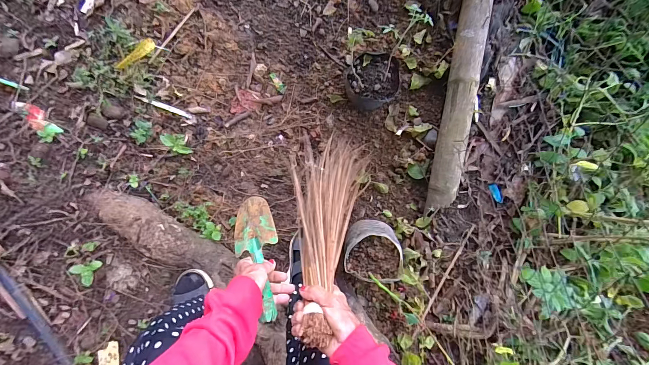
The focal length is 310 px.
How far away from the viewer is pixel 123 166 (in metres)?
0.772

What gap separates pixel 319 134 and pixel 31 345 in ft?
2.985

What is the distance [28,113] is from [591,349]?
5.698 feet

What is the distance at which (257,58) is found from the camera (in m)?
0.890

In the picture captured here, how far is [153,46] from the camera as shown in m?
0.792

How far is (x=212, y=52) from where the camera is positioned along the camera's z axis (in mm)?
864

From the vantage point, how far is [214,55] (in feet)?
2.843

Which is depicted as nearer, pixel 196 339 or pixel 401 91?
pixel 196 339

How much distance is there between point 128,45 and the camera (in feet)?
2.490

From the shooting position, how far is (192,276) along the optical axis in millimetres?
771

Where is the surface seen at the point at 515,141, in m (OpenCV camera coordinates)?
(0.637, -0.137, 1.025)

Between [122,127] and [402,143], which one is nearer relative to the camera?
[122,127]

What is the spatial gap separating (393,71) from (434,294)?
0.725 metres

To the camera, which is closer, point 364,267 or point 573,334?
point 364,267

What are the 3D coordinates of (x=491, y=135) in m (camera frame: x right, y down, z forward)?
(0.553, -0.155, 1.016)

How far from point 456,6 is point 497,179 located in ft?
1.853

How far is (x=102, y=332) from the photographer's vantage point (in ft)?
2.585

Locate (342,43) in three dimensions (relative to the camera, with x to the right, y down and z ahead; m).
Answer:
(0.052, -0.414, 0.916)

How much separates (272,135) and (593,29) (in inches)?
41.10

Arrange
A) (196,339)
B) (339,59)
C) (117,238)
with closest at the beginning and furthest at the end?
(196,339)
(117,238)
(339,59)

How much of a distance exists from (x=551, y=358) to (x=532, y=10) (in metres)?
1.116

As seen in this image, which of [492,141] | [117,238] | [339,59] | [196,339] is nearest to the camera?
[196,339]

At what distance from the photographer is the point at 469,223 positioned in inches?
39.95
